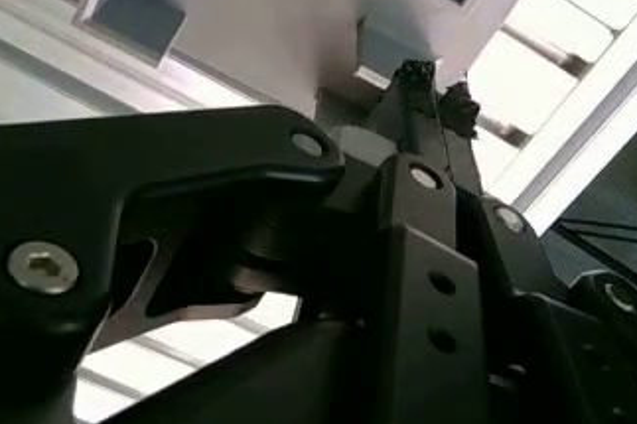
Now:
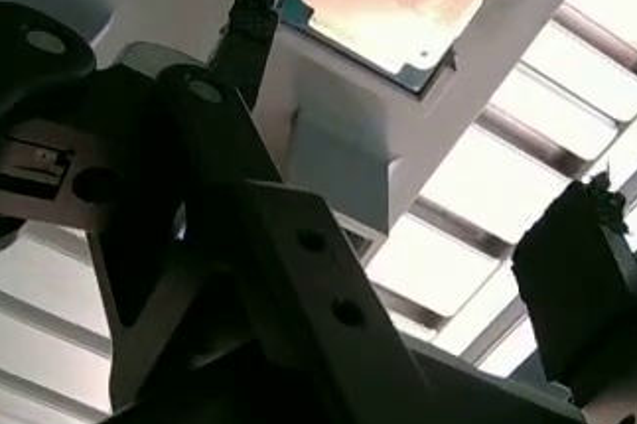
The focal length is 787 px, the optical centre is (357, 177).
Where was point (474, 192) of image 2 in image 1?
[500, 89]
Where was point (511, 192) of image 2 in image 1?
[529, 89]
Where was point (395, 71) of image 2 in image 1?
out of view
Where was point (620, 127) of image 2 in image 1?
[614, 34]
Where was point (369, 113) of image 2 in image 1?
[420, 18]
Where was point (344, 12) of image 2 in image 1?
out of view
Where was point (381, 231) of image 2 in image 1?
hidden
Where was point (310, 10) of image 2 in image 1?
out of view
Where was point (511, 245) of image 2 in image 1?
[528, 136]
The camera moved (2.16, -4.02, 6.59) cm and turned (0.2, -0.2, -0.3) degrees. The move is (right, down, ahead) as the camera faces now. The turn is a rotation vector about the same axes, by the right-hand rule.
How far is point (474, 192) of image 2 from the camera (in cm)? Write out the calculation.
Match in image 1: (500, 89)
Lens distortion: small
With the camera's turn undone = (500, 89) rotated by (-0.2, 0.2, 0.3) degrees = (503, 92)
Disparity in y = 92 - 192 = -100 px
Pixels from centre = 92 - 177 = -85 px
Depth = (focal length * move down - pixels from centre * move ahead) / disparity = (787 * (-4.02) - (-85) * 6.59) / (-100) = (-3163.74 - (-560.15)) / (-100) = -2603.59 / (-100) = 26.0 cm
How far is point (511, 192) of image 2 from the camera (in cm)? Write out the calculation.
Match in image 1: (529, 89)
Lens distortion: small
With the camera's turn undone = (529, 89) rotated by (-0.2, 0.2, 0.3) degrees = (532, 93)
Disparity in y = 93 - 192 = -99 px
Pixels from centre = 93 - 177 = -84 px
Depth = (focal length * move down - pixels from centre * move ahead) / disparity = (787 * (-4.02) - (-84) * 6.59) / (-99) = (-3163.74 - (-553.56)) / (-99) = -2610.18 / (-99) = 26.4 cm
